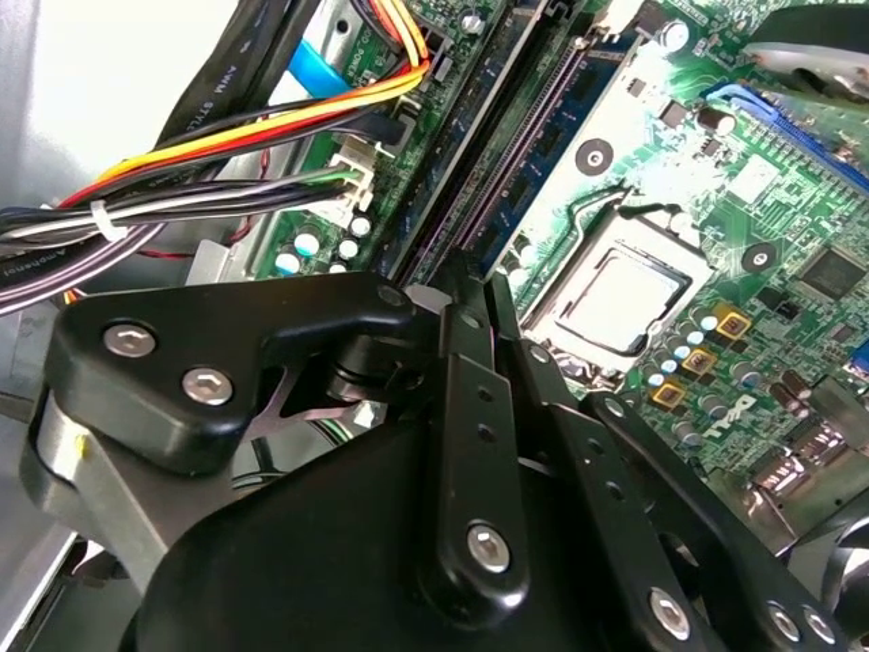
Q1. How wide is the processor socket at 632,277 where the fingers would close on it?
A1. 5.4 centimetres.

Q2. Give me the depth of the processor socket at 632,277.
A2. 18.7 centimetres.

